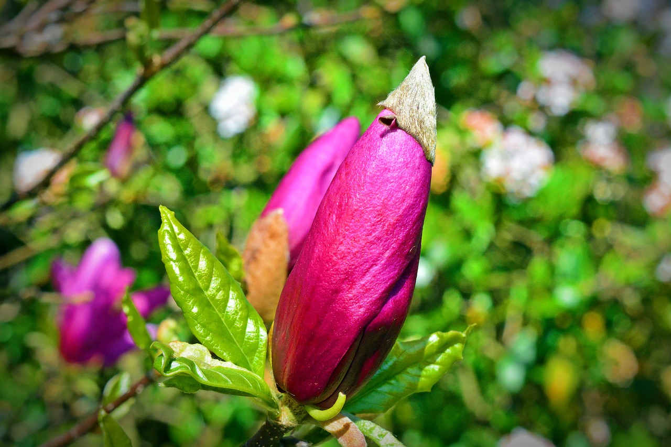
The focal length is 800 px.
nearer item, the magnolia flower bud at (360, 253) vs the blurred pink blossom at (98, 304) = magnolia flower bud
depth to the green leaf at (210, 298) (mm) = 185
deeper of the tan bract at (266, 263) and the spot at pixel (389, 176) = tan bract at (266, 263)
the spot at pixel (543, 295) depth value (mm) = 417
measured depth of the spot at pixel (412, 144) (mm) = 168
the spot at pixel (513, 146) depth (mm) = 467
